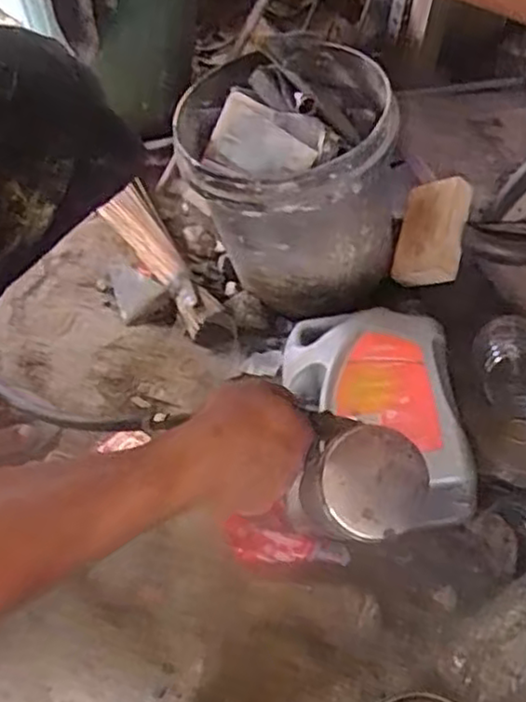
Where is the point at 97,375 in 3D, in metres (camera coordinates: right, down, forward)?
(-0.204, 0.032, 0.893)

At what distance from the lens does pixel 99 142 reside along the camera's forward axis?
0.537 meters

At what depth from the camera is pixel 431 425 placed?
2.315ft

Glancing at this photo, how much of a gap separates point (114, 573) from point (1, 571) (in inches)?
12.02

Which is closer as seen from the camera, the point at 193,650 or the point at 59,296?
the point at 193,650

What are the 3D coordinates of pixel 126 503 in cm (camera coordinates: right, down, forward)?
(-8.6, 9.8, 45.4)

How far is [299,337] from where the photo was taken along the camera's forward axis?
0.867 m

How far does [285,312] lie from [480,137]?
455 mm

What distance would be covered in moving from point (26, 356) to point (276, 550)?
1.337 feet

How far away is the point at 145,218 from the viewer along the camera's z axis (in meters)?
1.026

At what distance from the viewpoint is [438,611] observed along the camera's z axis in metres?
0.685

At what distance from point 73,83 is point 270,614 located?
19.82 inches

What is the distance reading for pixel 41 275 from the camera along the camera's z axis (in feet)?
3.280

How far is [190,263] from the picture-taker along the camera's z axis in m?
1.038

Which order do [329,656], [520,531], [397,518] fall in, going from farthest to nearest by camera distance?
1. [520,531]
2. [329,656]
3. [397,518]

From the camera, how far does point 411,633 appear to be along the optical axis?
0.667m

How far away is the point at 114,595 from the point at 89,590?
0.024m

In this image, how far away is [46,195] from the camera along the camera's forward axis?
1.721 ft

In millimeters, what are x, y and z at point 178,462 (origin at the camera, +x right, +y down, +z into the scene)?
(-55, 75, 470)

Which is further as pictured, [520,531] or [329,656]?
[520,531]

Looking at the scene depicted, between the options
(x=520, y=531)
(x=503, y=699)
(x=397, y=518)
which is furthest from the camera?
(x=520, y=531)

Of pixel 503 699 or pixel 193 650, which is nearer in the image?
pixel 503 699

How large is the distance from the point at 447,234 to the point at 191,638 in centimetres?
56.9
